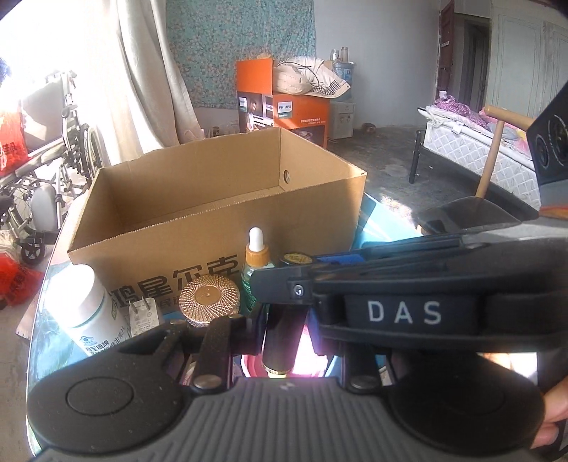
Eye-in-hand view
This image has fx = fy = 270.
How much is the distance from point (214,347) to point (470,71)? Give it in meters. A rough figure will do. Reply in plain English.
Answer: That's roughly 5.1 meters.
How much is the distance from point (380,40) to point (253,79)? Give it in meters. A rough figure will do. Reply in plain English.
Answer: That's roughly 1.8 meters.
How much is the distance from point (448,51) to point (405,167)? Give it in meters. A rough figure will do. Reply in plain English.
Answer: That's roughly 2.3 meters.
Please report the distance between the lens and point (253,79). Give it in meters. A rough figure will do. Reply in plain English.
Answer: That's 1.4 meters.
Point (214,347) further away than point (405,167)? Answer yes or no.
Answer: No.
